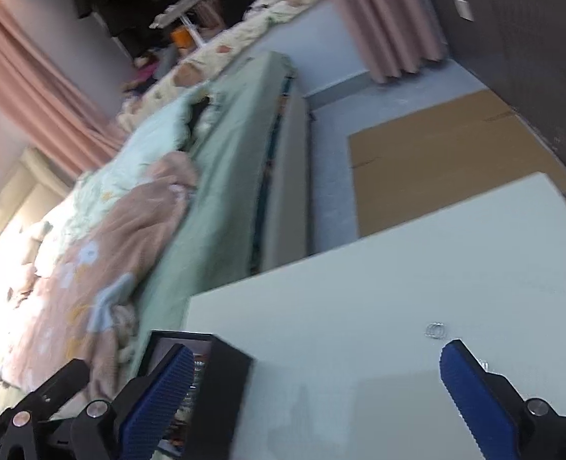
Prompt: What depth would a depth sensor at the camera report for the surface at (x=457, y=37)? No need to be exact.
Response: 107 centimetres

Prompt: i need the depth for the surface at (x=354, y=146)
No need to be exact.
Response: 125 centimetres

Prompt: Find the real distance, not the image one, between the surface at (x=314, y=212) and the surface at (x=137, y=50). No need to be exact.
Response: 183 centimetres

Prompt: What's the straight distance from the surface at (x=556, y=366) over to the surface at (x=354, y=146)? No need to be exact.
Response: 121 centimetres

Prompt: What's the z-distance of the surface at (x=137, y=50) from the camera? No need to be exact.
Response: 180 centimetres

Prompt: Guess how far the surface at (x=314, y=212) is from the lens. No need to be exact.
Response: 112 centimetres

